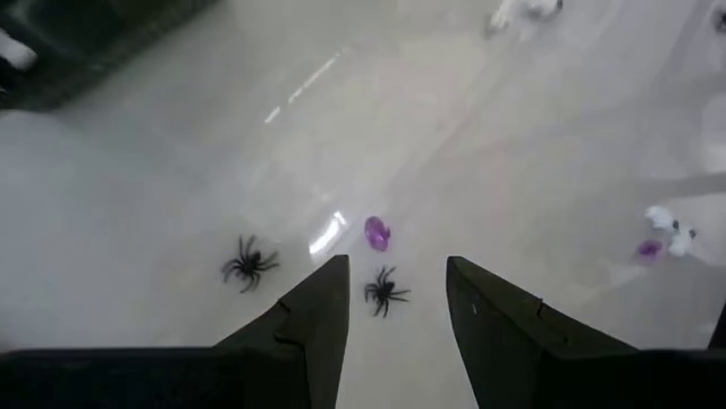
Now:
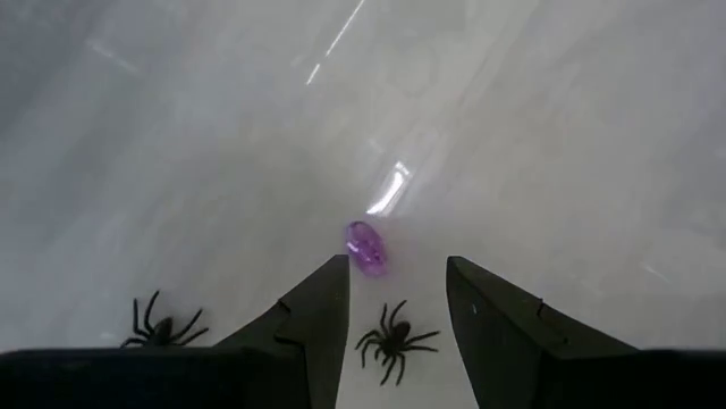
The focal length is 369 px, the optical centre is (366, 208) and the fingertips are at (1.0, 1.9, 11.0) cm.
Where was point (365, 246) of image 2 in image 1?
[377, 232]
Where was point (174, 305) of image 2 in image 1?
[262, 245]
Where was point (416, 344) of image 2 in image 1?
[396, 296]
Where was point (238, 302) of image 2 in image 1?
[297, 252]
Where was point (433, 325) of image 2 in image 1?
[408, 286]
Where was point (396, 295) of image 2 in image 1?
[391, 264]
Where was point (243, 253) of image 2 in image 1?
[307, 223]
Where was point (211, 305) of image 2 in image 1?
[282, 250]
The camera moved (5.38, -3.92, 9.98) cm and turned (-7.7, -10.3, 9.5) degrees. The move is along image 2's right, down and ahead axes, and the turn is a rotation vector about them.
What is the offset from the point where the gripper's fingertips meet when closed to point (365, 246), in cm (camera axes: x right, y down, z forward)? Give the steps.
Match in image 1: (377, 232)
Lens distortion: small
Without the rotation = (377, 232) rotated by (7.7, 10.3, -9.5) degrees = (444, 175)
Parallax in x = 444 - 365 = 79 px
Pixels from centre = 444 - 366 = 78 px
Depth = (focal length * move right - pixels from centre * move ahead) / parallax = (369 * 5.38 - 78 * 9.98) / 79 = (1985.22 - 778.44) / 79 = 1206.78 / 79 = 15.3 cm
Right of the camera = (x - centre x) * depth / focal length = (365 - 366) * 15.3 / 369 = 0.0 cm
Down from the camera = (y - centre y) * depth / focal length = (246 - 208) * 15.3 / 369 = 1.6 cm
Offset = (right, down, depth) - fingertips = (0.0, 1.6, 15.3) - (1.0, 1.9, 11.0) = (-1.0, -0.3, 4.3) cm
Is that point where the fingertips would close? no
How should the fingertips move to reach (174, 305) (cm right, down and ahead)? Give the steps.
Match in image 1: (262, 245)
Lens distortion: small
Without the rotation = (262, 245) rotated by (7.7, 10.3, -9.5) degrees = (334, 206)
Parallax in x = 334 - 174 = 160 px
Pixels from centre = 334 - 366 = -32 px
Depth = (focal length * move right - pixels from centre * move ahead) / parallax = (369 * 5.38 - (-32) * 9.98) / 160 = (1985.22 - (-319.36)) / 160 = 2304.58 / 160 = 14.4 cm
Right of the camera = (x - centre x) * depth / focal length = (174 - 366) * 14.4 / 369 = -7.5 cm
Down from the camera = (y - centre y) * depth / focal length = (305 - 208) * 14.4 / 369 = 3.8 cm
Offset = (right, down, depth) - fingertips = (-7.5, 3.8, 14.4) - (1.0, 1.9, 11.0) = (-8.5, 1.9, 3.4) cm
Is that point where the fingertips would close? no
